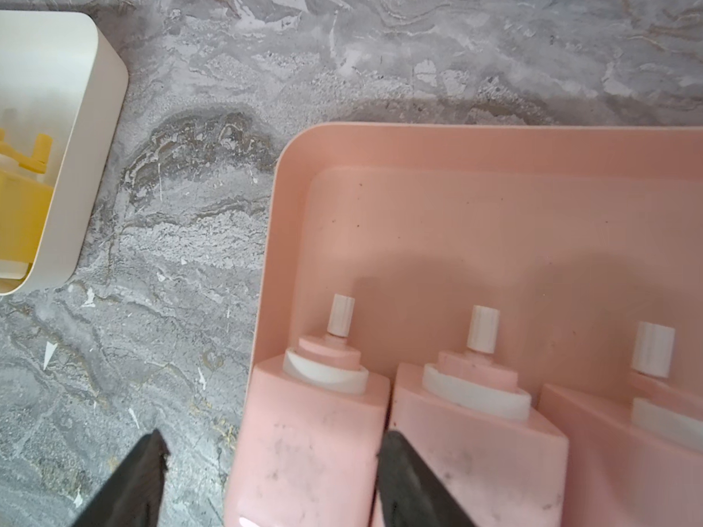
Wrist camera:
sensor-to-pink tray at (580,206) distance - 0.218 m
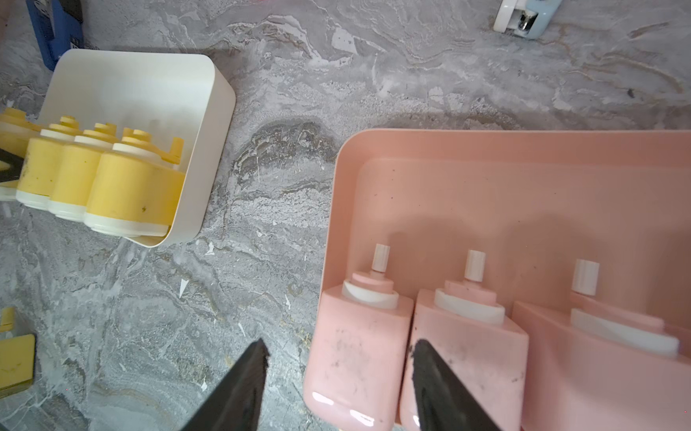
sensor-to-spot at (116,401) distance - 0.287 m
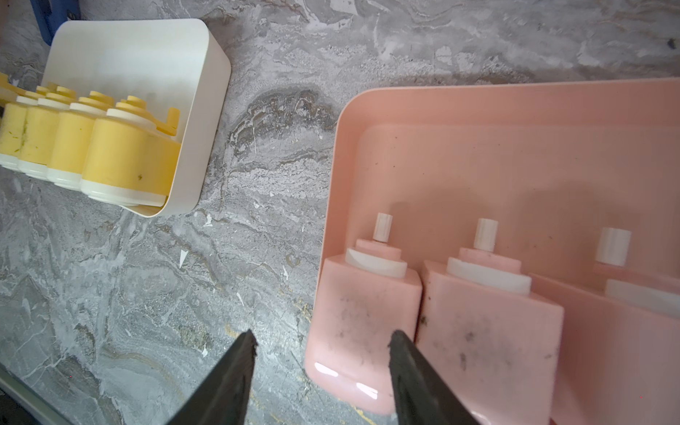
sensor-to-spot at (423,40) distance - 0.209 m
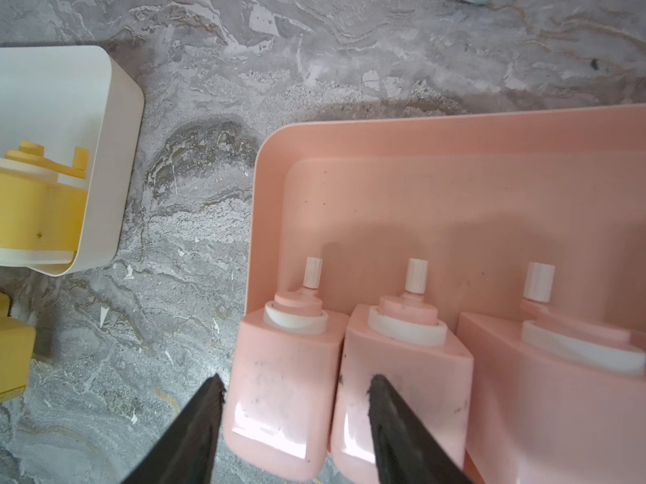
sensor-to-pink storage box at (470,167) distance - 0.190 m
